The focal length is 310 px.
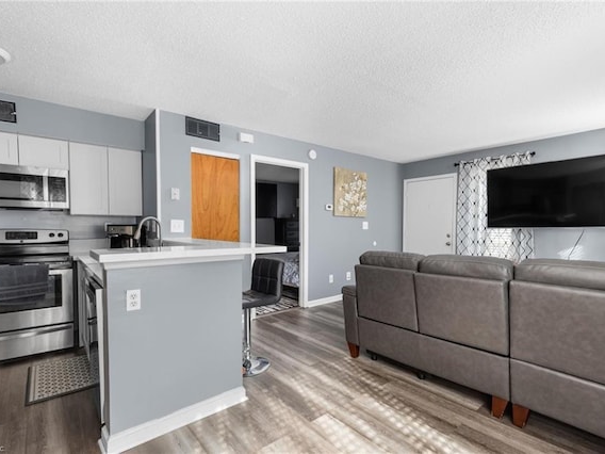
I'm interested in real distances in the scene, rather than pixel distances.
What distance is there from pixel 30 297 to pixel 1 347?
45cm

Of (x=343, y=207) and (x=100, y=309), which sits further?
(x=343, y=207)

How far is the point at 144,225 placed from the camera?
11.4ft

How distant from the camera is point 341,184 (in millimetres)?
4937

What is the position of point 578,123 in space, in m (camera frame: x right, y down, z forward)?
(3.30, -1.24, 3.61)

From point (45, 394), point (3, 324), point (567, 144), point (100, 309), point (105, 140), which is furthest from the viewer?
point (567, 144)

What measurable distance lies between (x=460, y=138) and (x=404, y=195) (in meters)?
1.88

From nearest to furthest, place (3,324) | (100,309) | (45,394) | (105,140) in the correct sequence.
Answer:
(100,309) → (45,394) → (3,324) → (105,140)

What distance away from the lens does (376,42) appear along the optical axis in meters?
2.00

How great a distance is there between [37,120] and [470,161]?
5.64m

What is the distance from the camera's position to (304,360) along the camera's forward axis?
275cm

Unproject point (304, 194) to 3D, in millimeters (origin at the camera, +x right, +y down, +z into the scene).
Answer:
(26, -476, 4520)

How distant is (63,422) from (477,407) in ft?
8.54

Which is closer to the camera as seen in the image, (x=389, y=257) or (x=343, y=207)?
(x=389, y=257)

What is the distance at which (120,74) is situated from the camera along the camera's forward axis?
97.2 inches

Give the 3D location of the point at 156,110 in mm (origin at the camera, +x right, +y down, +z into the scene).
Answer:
(-1516, -1209, 3232)

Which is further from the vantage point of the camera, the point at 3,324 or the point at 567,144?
the point at 567,144

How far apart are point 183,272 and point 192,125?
2173mm

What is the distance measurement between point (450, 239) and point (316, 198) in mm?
2505

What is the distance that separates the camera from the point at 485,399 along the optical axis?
209 centimetres

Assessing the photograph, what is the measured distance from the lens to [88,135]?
3.24 m

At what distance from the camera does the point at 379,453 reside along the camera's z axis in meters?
1.61

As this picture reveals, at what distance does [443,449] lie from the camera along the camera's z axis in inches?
64.3
